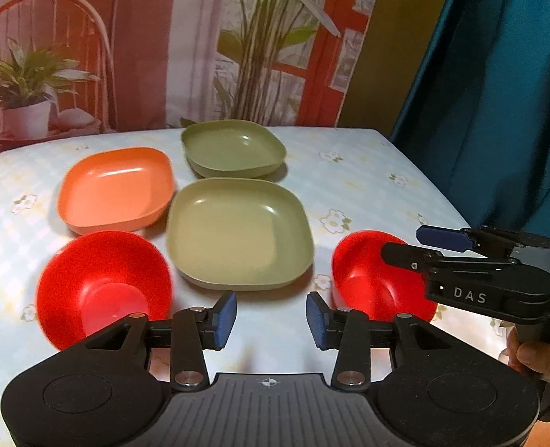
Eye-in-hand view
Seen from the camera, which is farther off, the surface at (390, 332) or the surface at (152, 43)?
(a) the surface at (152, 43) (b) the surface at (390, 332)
a
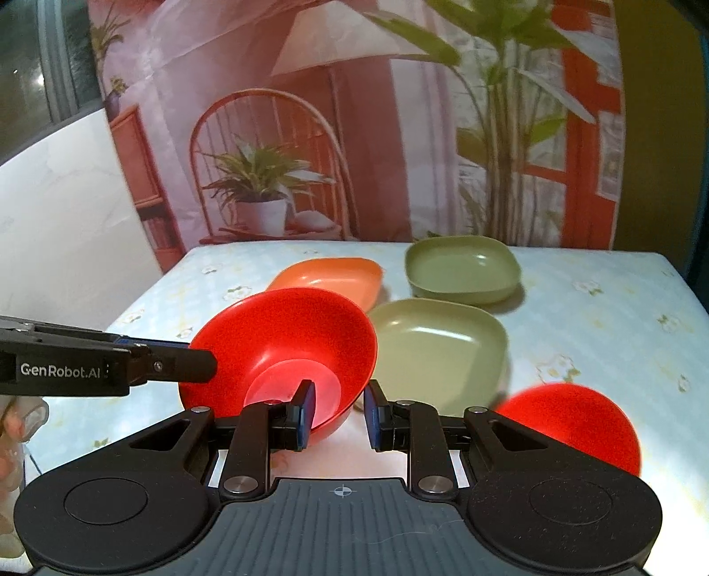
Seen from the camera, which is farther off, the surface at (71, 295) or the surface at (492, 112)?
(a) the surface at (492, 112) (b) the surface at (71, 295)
b
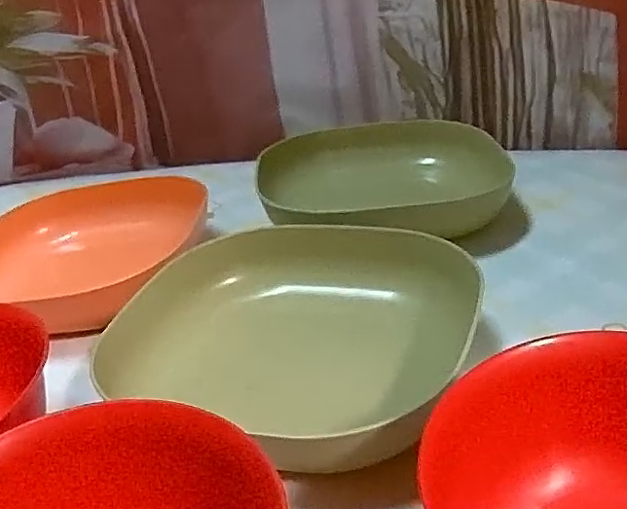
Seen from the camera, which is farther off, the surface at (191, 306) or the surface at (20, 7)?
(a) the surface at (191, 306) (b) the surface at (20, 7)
b
